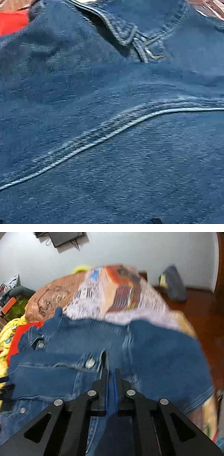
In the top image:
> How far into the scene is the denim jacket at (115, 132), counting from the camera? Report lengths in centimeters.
13.6cm.
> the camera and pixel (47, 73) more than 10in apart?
No.
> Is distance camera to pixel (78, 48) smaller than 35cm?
Yes.
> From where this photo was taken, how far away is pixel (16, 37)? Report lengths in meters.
0.155m.
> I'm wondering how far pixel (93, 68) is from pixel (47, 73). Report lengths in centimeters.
3.4cm.
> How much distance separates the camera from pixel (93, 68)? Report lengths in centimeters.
17.1cm.
